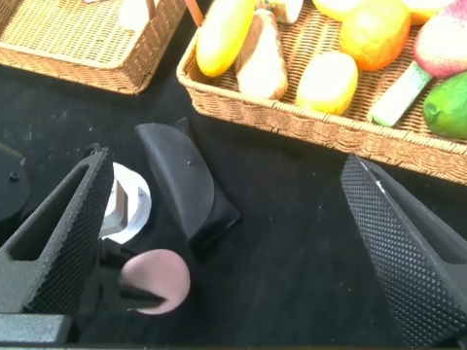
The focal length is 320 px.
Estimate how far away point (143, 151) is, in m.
0.445
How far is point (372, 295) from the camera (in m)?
0.310
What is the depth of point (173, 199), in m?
0.370
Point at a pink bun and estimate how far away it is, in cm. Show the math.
Position in the image: (155, 271)
Edges: (141, 253), (175, 308)
Span in pixels = √((175 - 141)² + (308 - 253)²) = 65 px
Actual span ≈ 6.6 cm
Distance = focal length × actual span / span in pixels = 320 × 6.6 / 65 = 32.5 cm
